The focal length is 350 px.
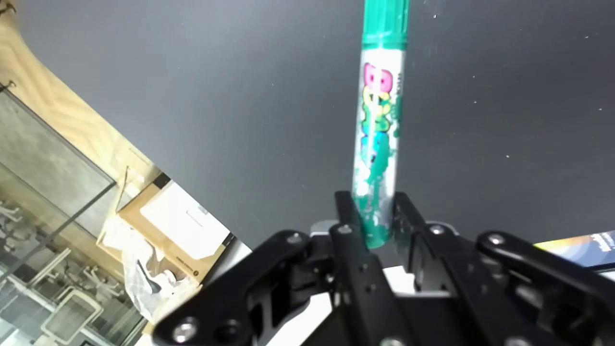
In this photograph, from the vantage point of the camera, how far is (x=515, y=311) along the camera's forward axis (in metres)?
0.08

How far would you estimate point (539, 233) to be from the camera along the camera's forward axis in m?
0.41

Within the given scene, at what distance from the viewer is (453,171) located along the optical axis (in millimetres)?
402

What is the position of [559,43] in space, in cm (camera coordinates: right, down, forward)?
(19.6, -10.3, 27.7)

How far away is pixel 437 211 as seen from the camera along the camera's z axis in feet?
1.49

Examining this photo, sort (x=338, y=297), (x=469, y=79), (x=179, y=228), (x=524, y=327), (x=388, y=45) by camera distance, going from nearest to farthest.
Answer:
(x=524, y=327) → (x=338, y=297) → (x=388, y=45) → (x=469, y=79) → (x=179, y=228)

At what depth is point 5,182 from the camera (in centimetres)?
409.2

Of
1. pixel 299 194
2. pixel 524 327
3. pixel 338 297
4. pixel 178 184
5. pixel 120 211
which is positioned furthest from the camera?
pixel 120 211

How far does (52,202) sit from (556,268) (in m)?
5.20

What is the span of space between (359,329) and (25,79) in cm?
319.3

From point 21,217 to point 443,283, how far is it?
18.444 ft

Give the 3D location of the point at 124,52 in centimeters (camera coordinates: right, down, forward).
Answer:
(-27.0, -17.9, 51.8)

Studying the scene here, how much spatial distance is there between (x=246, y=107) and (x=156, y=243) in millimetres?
1665

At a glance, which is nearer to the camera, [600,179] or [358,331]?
[358,331]

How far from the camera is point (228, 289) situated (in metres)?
0.10

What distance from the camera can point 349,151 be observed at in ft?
1.48

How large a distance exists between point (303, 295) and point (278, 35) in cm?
32.7

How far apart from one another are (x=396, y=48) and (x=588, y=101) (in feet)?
0.82

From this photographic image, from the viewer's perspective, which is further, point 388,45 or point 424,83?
point 424,83

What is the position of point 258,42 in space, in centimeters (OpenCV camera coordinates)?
(-5.7, -15.0, 40.2)

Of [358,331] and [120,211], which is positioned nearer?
[358,331]

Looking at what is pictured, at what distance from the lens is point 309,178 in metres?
0.52

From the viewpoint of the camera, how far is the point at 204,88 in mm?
492
